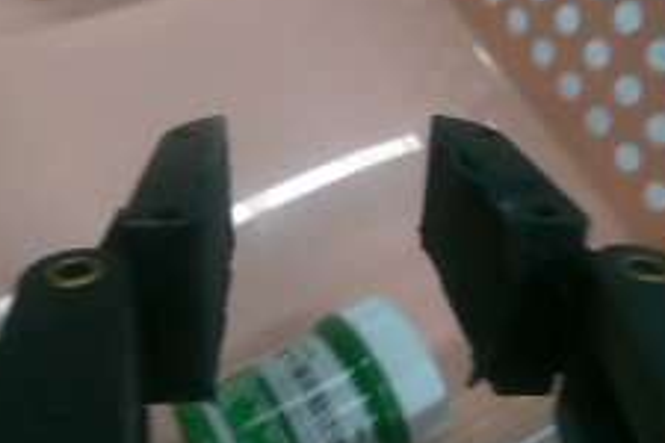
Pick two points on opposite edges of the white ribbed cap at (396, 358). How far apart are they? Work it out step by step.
True size ≈ 3.4 cm
Edge pixels: (364, 302), (441, 435)
Size in pixels = √((441 - 364)² + (435 - 302)²) = 154 px
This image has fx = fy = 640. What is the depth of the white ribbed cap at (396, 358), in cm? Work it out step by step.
Distance from the camera = focal length × true size / size in pixels = 640 × 3.4 / 154 = 14.1 cm
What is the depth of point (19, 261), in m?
0.181
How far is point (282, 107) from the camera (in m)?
0.217
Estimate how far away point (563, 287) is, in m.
0.081
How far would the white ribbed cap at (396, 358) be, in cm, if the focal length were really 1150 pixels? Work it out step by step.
Distance from the camera = focal length × true size / size in pixels = 1150 × 3.4 / 154 = 25.4 cm
